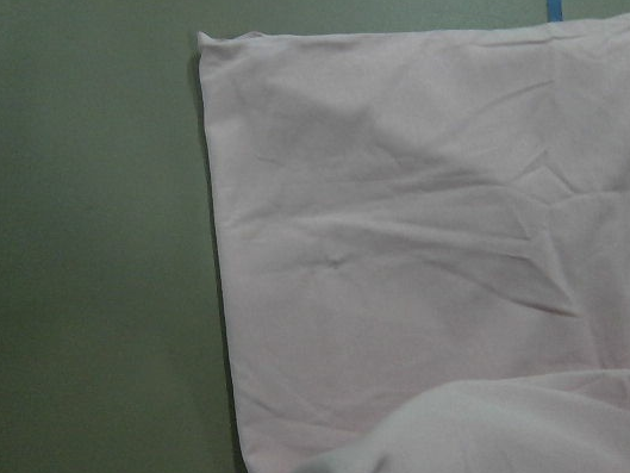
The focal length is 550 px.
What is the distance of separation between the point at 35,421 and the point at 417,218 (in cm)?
22.6

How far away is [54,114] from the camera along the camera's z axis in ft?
1.006

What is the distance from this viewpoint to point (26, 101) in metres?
0.307

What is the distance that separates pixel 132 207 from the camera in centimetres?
30.3

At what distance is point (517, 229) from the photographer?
311 millimetres

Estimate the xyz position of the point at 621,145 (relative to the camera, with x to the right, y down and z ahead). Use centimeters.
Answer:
(18.1, -5.4, 32.5)

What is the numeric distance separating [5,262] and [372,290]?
196mm

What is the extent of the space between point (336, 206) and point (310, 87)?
6.9cm

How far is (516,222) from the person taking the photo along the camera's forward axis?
31.1 cm

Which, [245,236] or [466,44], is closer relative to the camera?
[245,236]

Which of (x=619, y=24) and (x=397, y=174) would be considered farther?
(x=619, y=24)

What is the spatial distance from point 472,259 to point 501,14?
0.150 metres

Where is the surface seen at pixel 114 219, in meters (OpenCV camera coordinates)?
(-0.109, -0.009, 0.301)

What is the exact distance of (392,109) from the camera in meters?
0.314

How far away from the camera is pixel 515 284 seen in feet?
1.018

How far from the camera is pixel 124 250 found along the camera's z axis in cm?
29.9

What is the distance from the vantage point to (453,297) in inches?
12.12

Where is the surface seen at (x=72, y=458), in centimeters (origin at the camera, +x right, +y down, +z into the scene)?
(-12.3, 11.2, 28.2)

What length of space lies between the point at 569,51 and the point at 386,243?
0.537ft

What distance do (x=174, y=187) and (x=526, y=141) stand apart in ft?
0.668

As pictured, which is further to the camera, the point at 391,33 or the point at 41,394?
the point at 391,33
